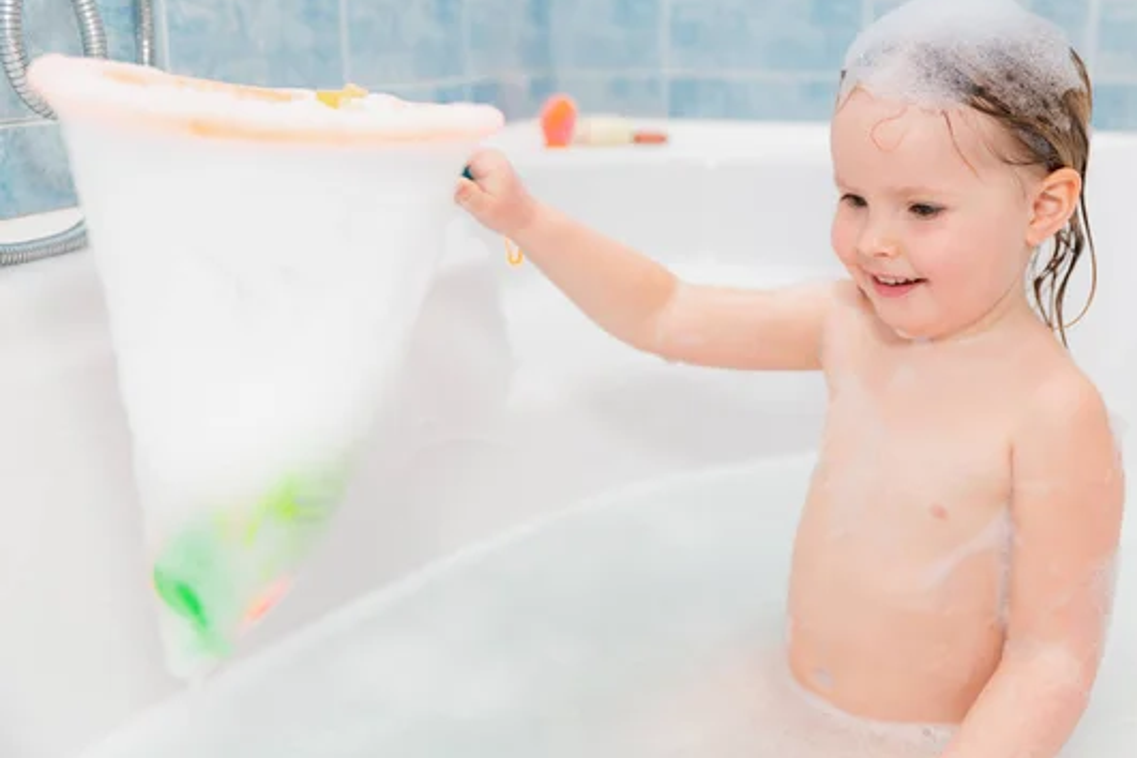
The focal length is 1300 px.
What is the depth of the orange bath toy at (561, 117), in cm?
172.3
